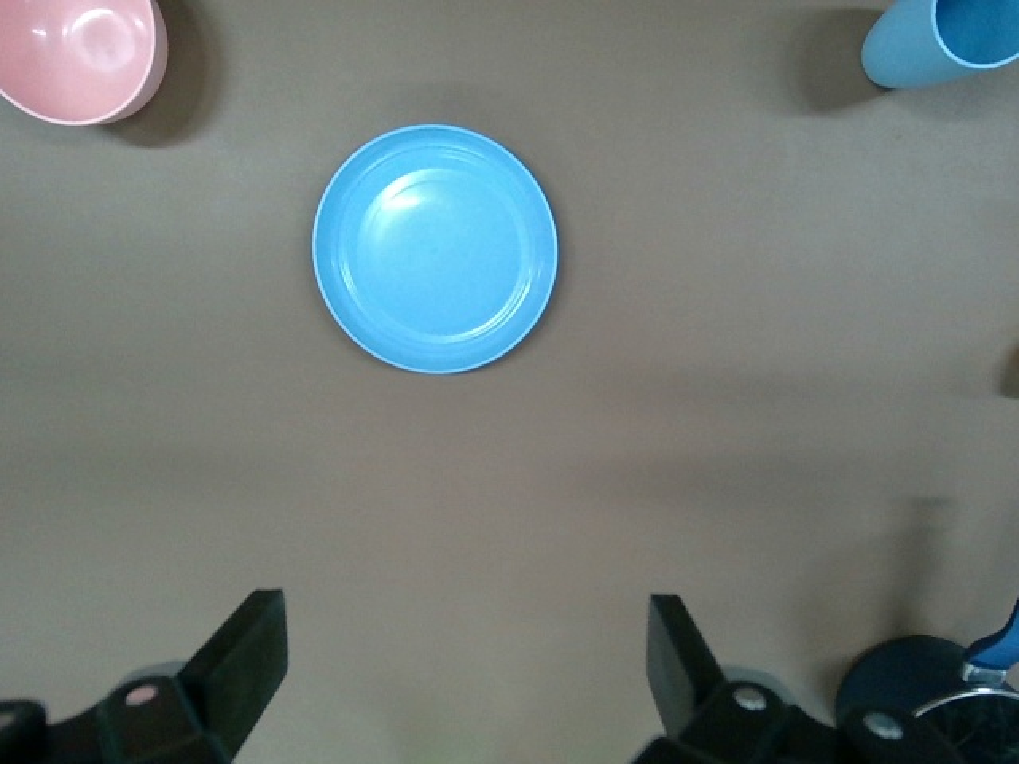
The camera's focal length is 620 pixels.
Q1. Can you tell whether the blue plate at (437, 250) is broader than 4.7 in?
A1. yes

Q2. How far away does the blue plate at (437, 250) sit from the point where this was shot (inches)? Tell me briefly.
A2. The camera is 20.4 in from the blue plate at (437, 250).

